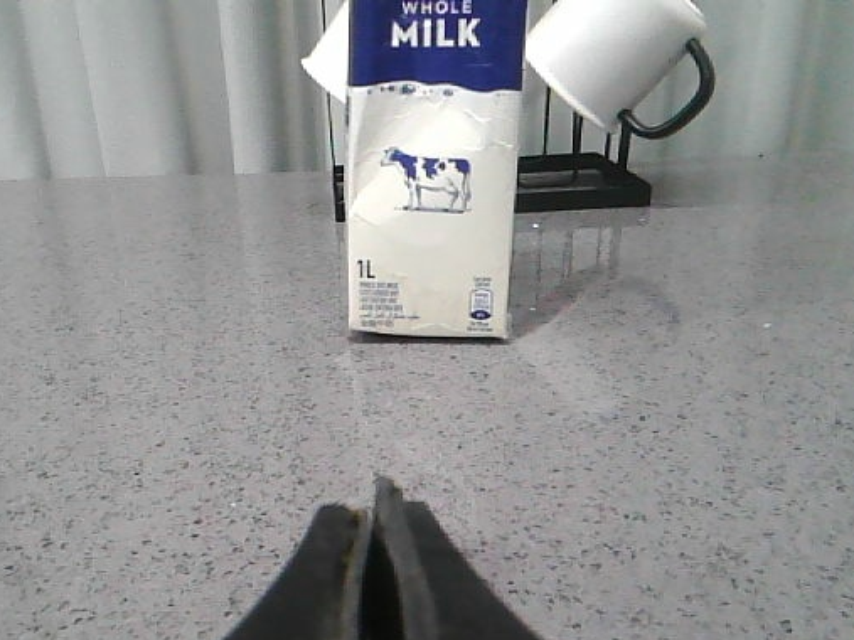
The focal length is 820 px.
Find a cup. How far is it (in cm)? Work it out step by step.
Pixel: (600, 51)
Edge pixels: (536, 69), (713, 69)
Apparent span = 713 - 536 = 177 px
True span ≈ 11.0 cm
Distance from the camera = focal length · true span / apparent span = 820 · 11.0 / 177 = 51.0 cm
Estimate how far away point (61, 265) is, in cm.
51.7
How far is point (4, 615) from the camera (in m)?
0.227
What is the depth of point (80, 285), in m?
0.481
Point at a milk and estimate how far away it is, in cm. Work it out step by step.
Pixel: (437, 63)
Edge pixels: (347, 163), (517, 170)
Apparent span = √((517 - 347)² + (170 - 163)²) = 170 px
True span ≈ 7.1 cm
Distance from the camera = focal length · true span / apparent span = 820 · 7.1 / 170 = 34.2 cm
